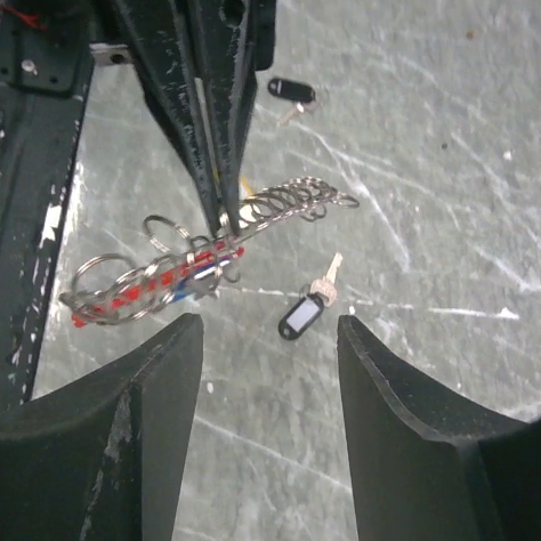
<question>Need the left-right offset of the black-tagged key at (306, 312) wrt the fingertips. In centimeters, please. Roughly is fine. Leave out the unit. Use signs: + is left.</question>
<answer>-2</answer>
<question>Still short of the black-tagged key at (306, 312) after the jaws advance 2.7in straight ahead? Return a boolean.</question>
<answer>true</answer>
